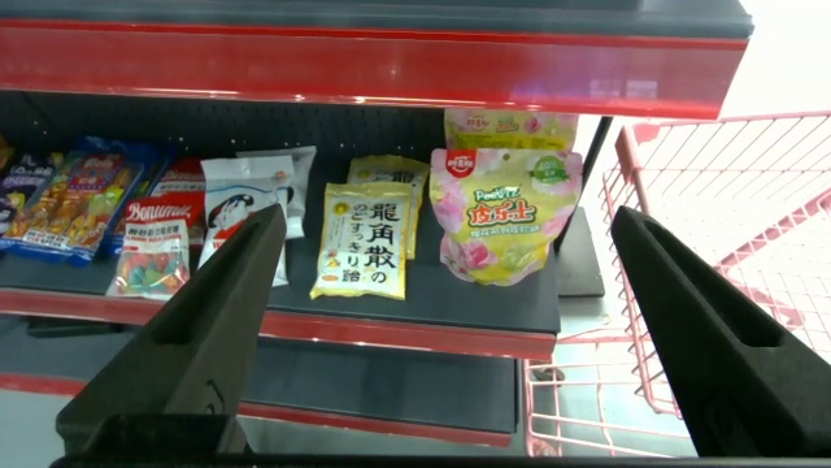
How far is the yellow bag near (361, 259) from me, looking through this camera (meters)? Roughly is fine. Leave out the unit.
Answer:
0.61
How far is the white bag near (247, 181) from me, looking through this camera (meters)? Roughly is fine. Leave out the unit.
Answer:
0.65
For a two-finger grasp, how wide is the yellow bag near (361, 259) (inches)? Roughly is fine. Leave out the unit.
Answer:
5
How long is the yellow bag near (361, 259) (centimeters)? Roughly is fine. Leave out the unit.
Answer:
17
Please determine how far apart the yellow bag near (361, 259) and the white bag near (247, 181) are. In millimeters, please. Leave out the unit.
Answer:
219
